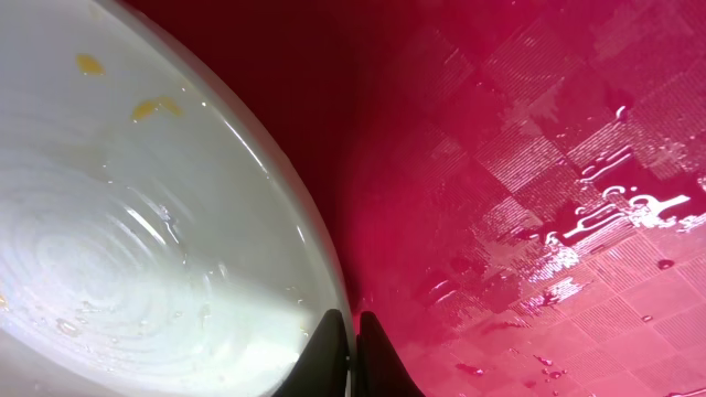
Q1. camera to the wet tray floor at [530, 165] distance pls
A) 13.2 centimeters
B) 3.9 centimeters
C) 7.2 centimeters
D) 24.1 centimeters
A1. C

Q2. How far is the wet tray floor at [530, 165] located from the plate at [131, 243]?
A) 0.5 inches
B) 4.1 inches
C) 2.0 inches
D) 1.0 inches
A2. B

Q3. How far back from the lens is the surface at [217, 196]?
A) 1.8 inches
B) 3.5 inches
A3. B

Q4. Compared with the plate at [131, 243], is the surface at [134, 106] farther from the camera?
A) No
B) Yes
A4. A

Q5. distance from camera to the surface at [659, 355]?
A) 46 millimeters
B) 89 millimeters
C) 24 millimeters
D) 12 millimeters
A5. B

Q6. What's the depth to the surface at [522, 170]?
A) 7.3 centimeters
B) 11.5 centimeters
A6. A

